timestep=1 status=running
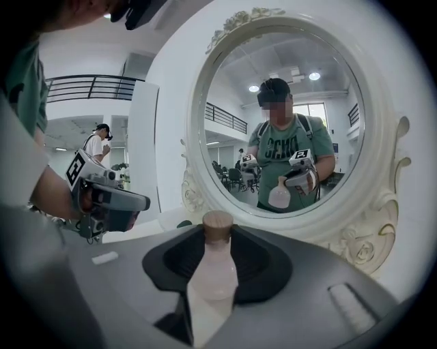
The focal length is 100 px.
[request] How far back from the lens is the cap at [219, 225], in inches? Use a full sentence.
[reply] The cap at [219, 225] appears at a camera distance of 3.8 inches.
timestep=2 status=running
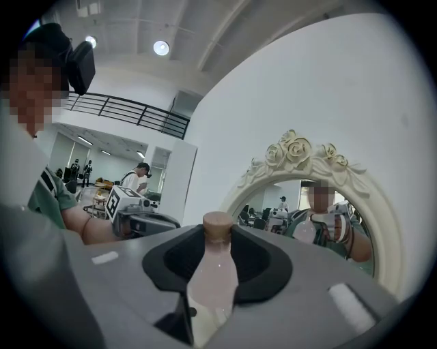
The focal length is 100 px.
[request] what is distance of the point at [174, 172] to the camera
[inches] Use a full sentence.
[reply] The point at [174, 172] lies at roughly 35.4 inches from the camera.
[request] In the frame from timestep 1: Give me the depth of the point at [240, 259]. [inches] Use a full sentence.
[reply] The distance from the camera to the point at [240, 259] is 3.1 inches.
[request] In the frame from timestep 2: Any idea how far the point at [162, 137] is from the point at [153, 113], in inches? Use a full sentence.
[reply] The direct distance between the point at [162, 137] and the point at [153, 113] works out to 43.1 inches.
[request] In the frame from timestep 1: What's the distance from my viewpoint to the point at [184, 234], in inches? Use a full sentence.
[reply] The point at [184, 234] is at a depth of 3.0 inches.
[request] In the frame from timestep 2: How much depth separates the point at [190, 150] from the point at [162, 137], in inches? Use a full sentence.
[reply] From the camera, the point at [162, 137] is more distant than the point at [190, 150] by 77.3 inches.
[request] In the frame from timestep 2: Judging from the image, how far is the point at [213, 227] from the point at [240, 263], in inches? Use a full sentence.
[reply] The point at [213, 227] and the point at [240, 263] sit about 1.8 inches from each other.
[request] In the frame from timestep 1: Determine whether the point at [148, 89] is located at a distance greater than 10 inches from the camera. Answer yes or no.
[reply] Yes.
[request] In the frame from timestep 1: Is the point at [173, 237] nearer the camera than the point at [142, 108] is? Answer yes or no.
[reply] Yes.
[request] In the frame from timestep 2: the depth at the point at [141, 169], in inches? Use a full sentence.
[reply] The camera is separated from the point at [141, 169] by 52.2 inches.
